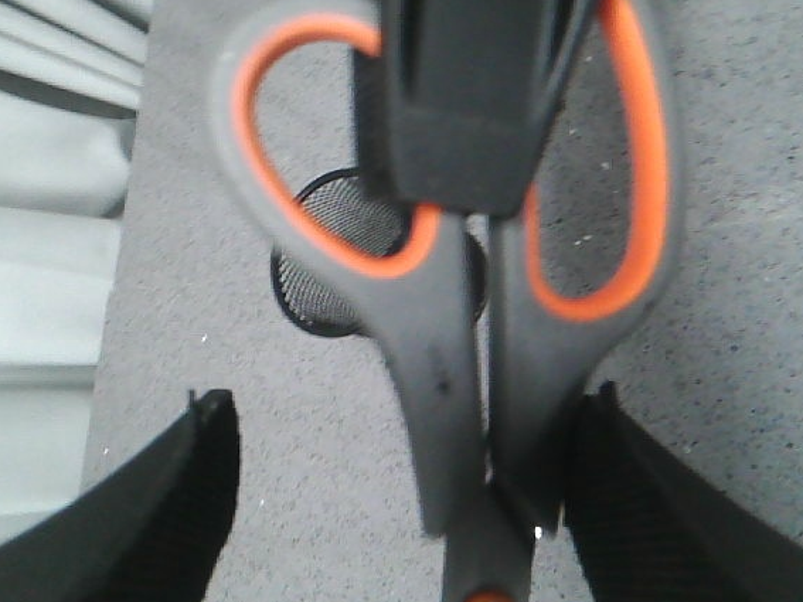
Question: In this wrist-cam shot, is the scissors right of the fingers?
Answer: yep

